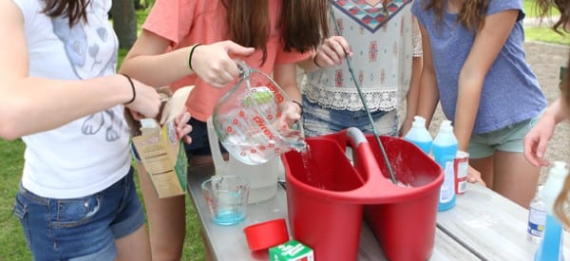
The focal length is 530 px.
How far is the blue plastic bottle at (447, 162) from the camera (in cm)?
142.9
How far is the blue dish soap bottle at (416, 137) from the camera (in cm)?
147.9
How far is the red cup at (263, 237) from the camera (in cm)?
121.6
